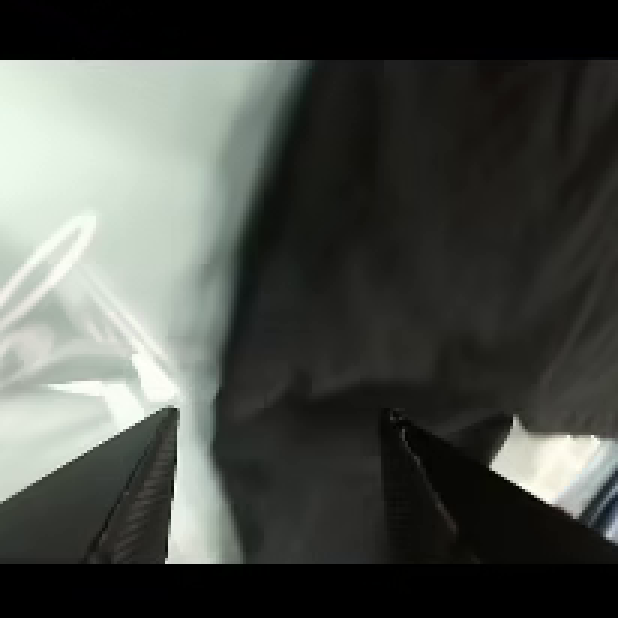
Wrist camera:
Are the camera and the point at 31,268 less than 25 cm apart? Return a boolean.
True

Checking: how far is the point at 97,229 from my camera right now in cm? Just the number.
18.9

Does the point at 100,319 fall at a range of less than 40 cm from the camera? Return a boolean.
True

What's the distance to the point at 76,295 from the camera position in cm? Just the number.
19.6

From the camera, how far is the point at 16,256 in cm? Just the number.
17.8

